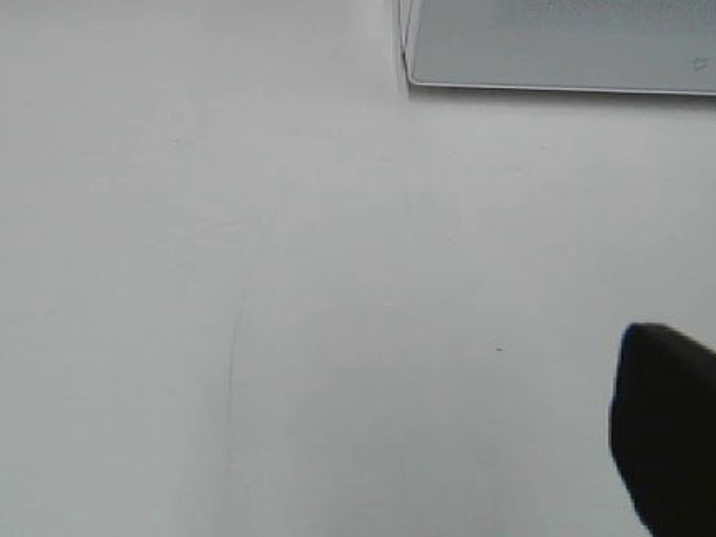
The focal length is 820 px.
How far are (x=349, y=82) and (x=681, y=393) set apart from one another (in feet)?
1.514

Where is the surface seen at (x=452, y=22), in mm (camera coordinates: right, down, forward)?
(56, -145, 481)

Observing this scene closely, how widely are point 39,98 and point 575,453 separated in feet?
1.259

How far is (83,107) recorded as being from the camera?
51.5 centimetres

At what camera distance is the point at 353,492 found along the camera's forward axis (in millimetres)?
370

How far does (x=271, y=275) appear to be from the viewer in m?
0.441

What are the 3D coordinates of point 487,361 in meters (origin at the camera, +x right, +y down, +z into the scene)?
(0.064, 0.046, 0.417)

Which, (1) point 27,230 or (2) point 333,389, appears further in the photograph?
(1) point 27,230

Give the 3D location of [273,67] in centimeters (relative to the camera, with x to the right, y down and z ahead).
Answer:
(-5.8, -13.7, 55.0)

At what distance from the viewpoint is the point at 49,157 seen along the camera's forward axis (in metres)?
0.485

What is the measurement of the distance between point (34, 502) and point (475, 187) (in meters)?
0.292

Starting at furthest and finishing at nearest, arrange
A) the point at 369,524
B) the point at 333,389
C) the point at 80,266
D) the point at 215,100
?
the point at 215,100
the point at 80,266
the point at 333,389
the point at 369,524

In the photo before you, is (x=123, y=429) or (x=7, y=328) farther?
(x=7, y=328)

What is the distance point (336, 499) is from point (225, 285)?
0.130 m

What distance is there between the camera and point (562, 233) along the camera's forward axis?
0.473 metres

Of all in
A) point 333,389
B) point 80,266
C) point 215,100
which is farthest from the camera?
point 215,100

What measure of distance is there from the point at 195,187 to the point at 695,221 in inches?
11.35

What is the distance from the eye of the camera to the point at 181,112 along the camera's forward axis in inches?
20.36

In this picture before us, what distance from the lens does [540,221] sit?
47.7cm

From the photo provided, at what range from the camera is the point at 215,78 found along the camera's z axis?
54.0 centimetres

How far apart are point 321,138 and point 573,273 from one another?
17.1 centimetres

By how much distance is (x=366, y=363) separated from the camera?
1.349 ft

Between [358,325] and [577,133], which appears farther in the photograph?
[577,133]
